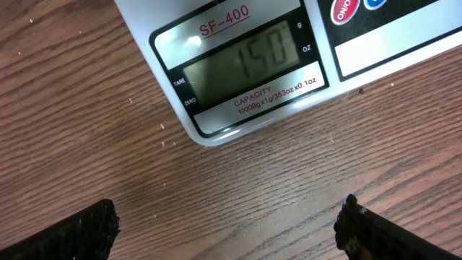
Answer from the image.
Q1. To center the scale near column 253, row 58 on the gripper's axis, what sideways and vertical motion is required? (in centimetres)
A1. Move the gripper 1.0 cm right and 5.4 cm up.

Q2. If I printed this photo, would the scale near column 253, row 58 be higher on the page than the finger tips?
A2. Yes.

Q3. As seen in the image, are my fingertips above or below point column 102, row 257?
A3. The fingertips appear above point column 102, row 257 in the image.

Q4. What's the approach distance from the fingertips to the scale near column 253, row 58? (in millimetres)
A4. Looks like 41 mm.

